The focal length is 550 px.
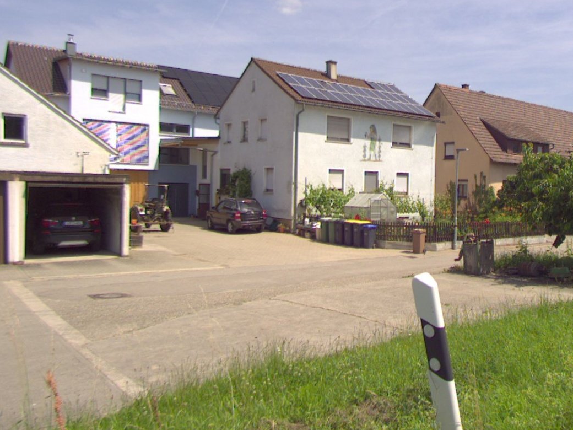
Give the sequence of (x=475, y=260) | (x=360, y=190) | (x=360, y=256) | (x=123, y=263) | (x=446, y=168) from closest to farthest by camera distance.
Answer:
(x=475, y=260) → (x=123, y=263) → (x=360, y=256) → (x=360, y=190) → (x=446, y=168)

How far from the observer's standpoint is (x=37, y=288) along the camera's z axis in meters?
13.2

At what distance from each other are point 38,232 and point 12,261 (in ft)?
5.12

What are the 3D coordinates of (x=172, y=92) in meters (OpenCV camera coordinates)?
(-7.51, -7.96, 38.42)

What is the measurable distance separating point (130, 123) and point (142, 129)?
787 millimetres

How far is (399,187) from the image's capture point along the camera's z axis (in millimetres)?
32307

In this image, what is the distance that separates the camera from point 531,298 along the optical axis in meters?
10.6

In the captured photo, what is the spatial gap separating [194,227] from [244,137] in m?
5.92

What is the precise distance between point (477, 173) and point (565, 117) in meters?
17.5

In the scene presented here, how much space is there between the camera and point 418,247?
2120cm

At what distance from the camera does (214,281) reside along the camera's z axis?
14.0 metres

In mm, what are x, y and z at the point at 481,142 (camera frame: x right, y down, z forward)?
(13793, -4921, 37031)

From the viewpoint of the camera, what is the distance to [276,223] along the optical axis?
29.1 metres

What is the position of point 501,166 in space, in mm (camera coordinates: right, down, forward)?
(15415, -3300, 37391)

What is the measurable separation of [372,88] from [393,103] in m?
2.38

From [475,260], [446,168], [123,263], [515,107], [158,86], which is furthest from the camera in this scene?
[515,107]

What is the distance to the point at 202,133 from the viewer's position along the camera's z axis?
38.6 m

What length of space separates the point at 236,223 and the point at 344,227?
6.18 metres

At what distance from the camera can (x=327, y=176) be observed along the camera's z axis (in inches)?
1155

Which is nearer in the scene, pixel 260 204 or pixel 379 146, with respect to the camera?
pixel 260 204

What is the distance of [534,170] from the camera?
13877 mm

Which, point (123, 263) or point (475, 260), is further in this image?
point (123, 263)

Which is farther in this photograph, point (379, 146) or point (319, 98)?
point (379, 146)
